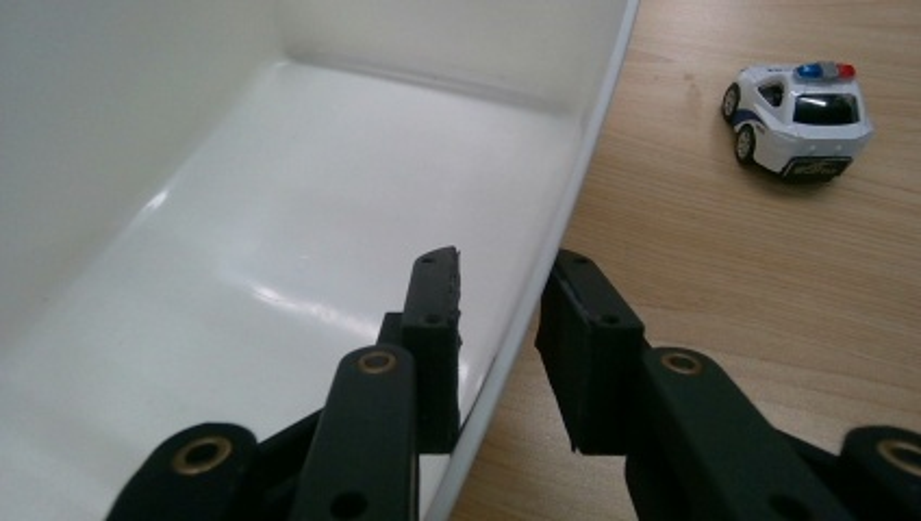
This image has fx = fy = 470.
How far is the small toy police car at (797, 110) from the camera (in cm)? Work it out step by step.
Physical size: about 4.4 cm
Edge pixels: (797, 66), (797, 176)
Size in pixels = 176 - 66 = 110 px
Distance = focal length * physical size / size in pixels = 470 * 4.4 / 110 = 18.8 cm
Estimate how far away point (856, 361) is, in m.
0.16
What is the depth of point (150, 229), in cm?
21.5
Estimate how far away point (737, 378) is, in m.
0.16
